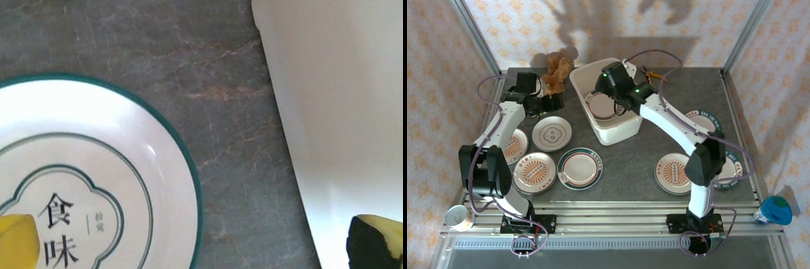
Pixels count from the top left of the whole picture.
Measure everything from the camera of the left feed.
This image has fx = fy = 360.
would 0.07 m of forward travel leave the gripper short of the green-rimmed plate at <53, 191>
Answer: yes
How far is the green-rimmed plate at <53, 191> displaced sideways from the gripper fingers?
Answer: 82 mm left
